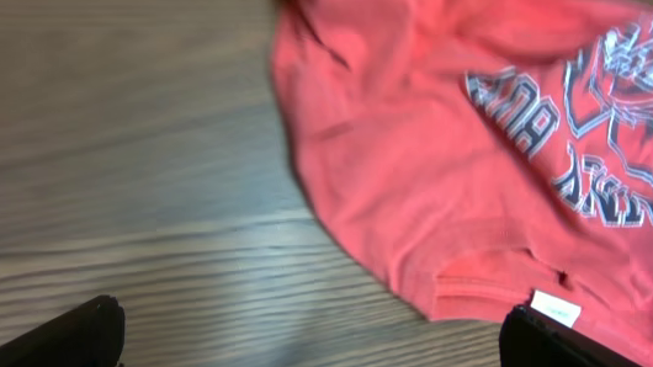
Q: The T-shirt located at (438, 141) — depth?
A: Approximately 27.0 cm.
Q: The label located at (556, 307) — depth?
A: Approximately 26.4 cm.
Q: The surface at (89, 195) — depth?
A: Approximately 20.5 cm.
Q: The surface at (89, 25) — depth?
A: Approximately 22.5 cm.
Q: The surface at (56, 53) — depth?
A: Approximately 21.7 cm.
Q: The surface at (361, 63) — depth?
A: Approximately 26.9 cm.
